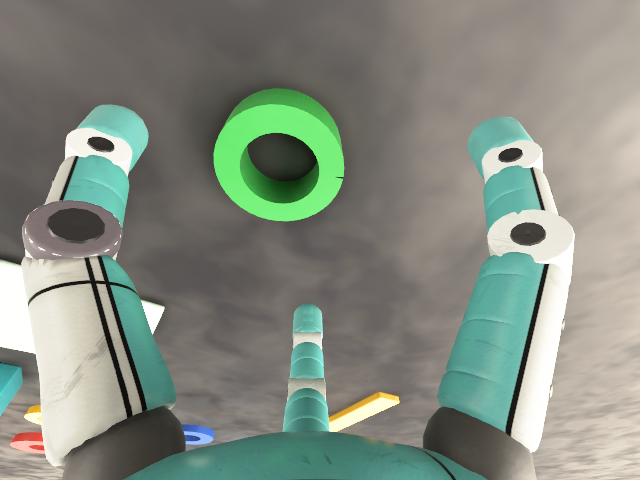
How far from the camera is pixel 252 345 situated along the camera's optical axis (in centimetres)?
25.3

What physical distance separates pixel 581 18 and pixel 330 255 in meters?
0.142

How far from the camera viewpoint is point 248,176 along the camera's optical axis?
12.9 centimetres

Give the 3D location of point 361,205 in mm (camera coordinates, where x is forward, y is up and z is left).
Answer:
(154, 18, -22)

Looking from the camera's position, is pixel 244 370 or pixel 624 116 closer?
pixel 624 116

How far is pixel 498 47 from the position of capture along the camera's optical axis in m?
0.107

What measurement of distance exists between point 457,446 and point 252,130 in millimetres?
106

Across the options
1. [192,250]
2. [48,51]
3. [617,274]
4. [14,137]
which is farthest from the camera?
[617,274]

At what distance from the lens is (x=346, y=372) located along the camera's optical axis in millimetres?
293

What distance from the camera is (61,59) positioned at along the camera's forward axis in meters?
0.108

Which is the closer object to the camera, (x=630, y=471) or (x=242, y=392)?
(x=242, y=392)

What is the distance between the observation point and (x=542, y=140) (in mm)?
132

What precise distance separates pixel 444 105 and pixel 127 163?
0.378ft

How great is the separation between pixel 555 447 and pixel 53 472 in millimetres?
947

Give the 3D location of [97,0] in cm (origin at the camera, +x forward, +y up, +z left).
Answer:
(9.7, 7.8, 7.3)

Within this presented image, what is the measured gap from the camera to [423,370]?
0.959 ft

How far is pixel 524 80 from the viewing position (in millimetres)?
115

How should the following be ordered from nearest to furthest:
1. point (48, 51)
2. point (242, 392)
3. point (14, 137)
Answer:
point (48, 51) → point (14, 137) → point (242, 392)

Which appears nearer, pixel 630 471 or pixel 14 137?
pixel 14 137

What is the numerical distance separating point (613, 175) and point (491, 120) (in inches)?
4.14

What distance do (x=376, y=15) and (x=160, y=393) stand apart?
12.2 cm

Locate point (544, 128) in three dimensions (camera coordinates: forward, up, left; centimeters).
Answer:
(12.8, 4.8, -9.7)

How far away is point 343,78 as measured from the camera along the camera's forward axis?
0.372 feet
